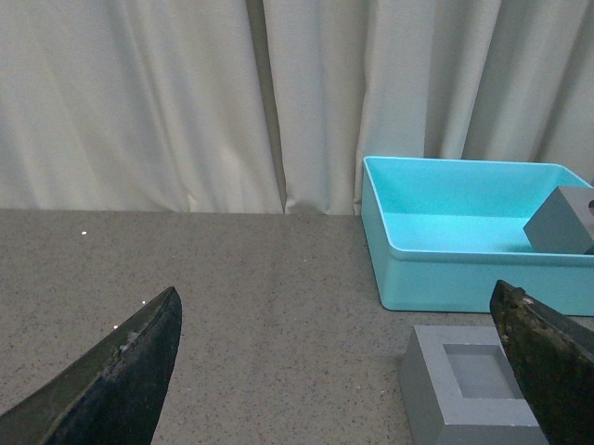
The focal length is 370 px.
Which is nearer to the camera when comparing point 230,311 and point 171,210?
point 230,311

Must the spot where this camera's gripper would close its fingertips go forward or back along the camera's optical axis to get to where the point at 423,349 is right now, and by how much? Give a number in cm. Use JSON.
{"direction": "forward", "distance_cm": 20.9}

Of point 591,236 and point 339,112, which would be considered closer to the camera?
point 591,236

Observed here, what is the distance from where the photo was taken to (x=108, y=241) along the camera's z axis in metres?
0.56

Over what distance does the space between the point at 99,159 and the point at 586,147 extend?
770 millimetres

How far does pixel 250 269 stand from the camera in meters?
0.51

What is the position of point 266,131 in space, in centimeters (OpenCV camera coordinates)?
(-4.4, -14.4, 55.1)

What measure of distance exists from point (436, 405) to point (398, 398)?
0.298 ft

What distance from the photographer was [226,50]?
48.3 cm

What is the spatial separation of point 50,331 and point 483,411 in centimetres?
43.8

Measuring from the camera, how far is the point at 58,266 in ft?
1.65

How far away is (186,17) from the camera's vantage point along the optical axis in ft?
1.55

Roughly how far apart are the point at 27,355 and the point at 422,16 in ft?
1.96

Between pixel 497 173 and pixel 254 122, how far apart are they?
0.40 m

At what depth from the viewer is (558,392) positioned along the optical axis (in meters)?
0.08

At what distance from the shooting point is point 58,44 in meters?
0.47

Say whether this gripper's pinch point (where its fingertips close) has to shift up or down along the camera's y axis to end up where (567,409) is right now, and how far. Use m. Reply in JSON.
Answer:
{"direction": "down", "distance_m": 0.019}

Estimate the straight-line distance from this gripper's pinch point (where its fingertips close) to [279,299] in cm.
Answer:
36.9

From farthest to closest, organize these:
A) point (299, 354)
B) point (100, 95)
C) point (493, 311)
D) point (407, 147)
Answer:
point (407, 147) > point (100, 95) > point (299, 354) > point (493, 311)

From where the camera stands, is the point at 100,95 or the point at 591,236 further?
the point at 100,95

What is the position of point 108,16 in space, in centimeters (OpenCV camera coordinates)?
(-23.9, -26.9, 46.5)

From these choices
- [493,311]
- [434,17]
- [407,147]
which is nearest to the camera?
[493,311]

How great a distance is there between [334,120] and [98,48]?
33.3 centimetres

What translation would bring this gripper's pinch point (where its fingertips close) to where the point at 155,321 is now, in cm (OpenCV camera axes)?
(-4.2, 0.2, -2.0)

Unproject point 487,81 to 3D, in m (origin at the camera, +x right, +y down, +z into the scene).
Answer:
(0.281, -0.216, 0.540)

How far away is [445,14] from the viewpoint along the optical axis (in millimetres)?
481

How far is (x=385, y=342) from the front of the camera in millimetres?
412
